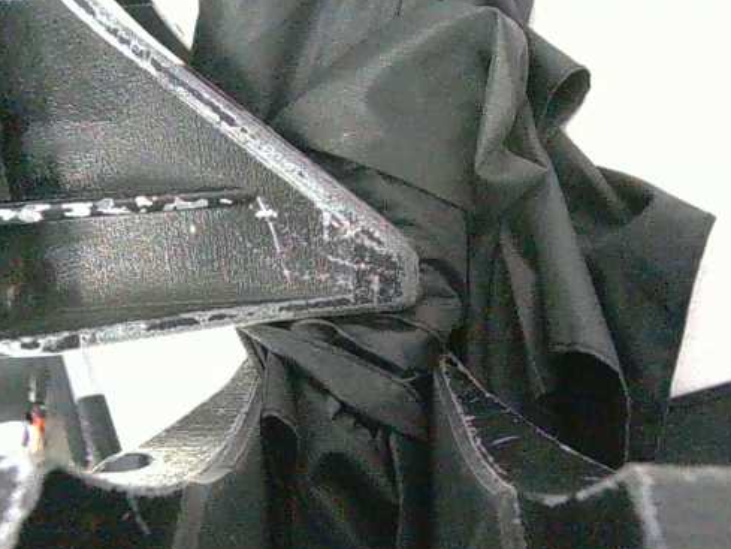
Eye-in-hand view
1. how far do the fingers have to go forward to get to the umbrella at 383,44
That'd be 0.030 metres.
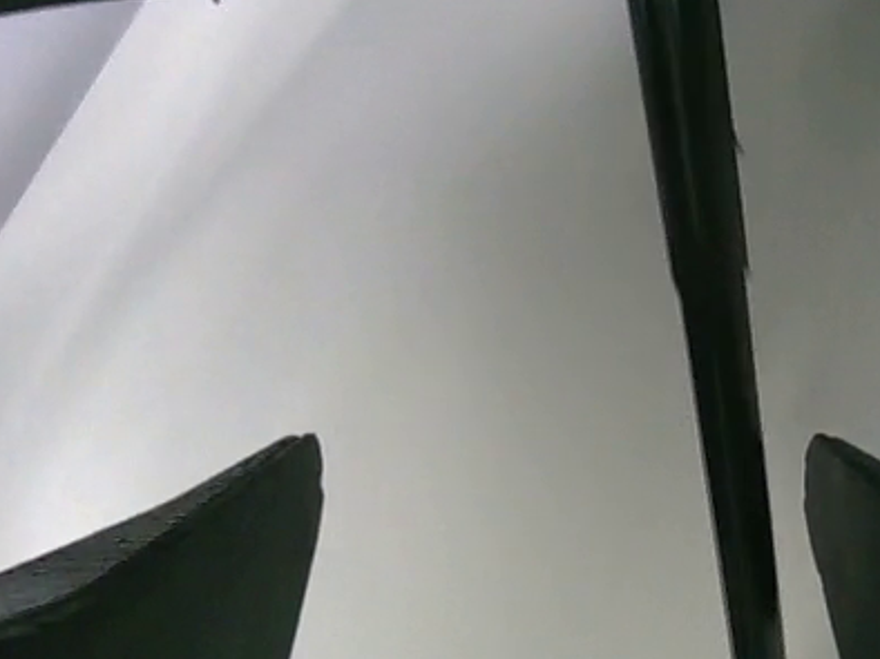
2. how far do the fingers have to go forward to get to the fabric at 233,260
That'd be 0.297 metres.
